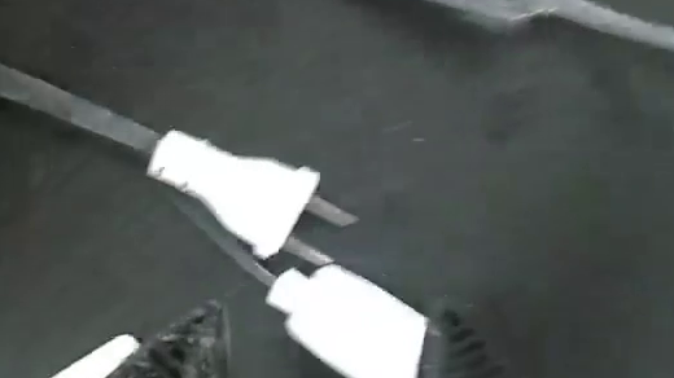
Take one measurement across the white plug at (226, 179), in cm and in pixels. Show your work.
Actual size ≈ 4.0 cm
Edges: (159, 140), (297, 220)
Apparent size = √((297 - 159)² + (220 - 140)²) = 160 px
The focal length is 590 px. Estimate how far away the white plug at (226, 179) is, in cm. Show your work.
Depth = focal length × actual size / apparent size = 590 × 4.0 / 160 = 14.8 cm
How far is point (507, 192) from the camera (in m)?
0.17
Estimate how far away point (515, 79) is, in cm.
15.7
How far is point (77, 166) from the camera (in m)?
0.15
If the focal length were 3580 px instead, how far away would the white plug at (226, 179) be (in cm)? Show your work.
Depth = focal length × actual size / apparent size = 3580 × 4.0 / 160 = 89.5 cm
